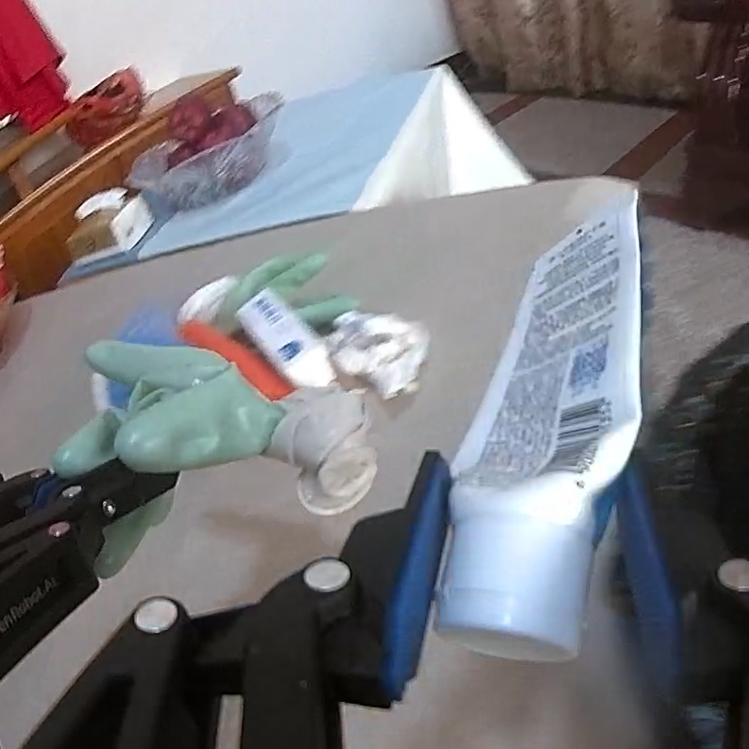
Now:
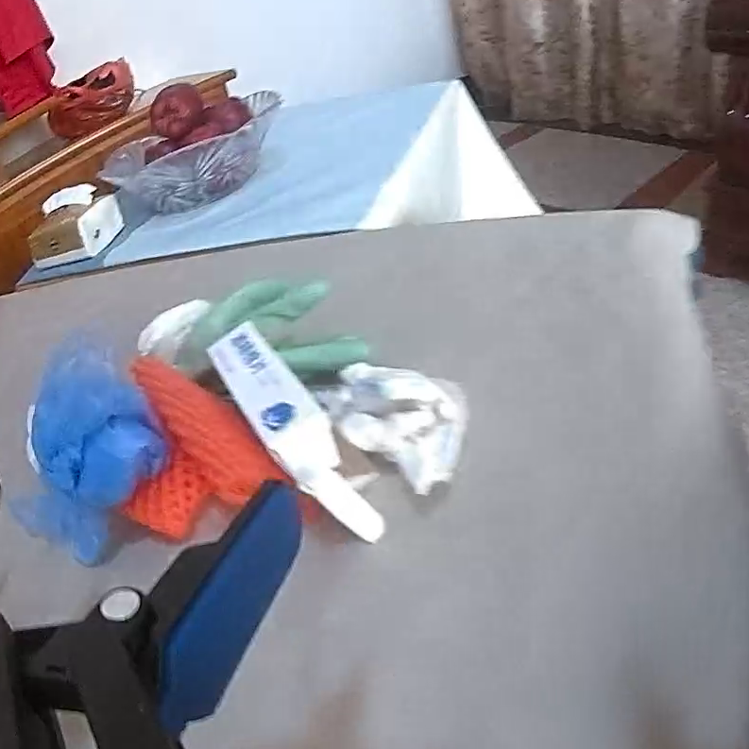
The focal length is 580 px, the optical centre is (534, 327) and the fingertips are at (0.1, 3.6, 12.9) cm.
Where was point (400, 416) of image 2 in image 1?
[377, 346]
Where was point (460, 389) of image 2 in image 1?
[423, 325]
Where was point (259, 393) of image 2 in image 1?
[276, 338]
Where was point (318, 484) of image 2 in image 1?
[317, 397]
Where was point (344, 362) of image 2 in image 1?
[337, 313]
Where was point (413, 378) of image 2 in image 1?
[388, 319]
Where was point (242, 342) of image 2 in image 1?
[262, 304]
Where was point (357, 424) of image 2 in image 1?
[347, 355]
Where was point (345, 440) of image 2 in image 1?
[338, 366]
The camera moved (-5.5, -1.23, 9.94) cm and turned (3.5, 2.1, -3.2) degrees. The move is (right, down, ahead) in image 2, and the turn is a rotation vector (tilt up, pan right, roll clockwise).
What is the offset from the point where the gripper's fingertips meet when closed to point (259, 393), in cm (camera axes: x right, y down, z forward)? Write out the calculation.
Match in image 1: (276, 338)
Lens distortion: too large to triangulate
Depth ~ 25.4 cm
Right of the camera ~ -13.2 cm
Down from the camera ~ 3.2 cm
Offset = (right, down, depth) - fingertips = (-13.2, 3.2, 25.4) - (0.1, 3.6, 12.9) = (-13.3, -0.4, 12.5) cm
Between the fingers? no
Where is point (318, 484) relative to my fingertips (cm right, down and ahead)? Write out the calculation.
Match in image 1: (317, 397)
Lens distortion: too large to triangulate
Depth ~ 23.6 cm
Right of the camera ~ -9.5 cm
Down from the camera ~ 6.9 cm
Offset = (right, down, depth) - fingertips = (-9.5, 6.9, 23.6) - (0.1, 3.6, 12.9) = (-9.6, 3.3, 10.7) cm
Between the fingers? no
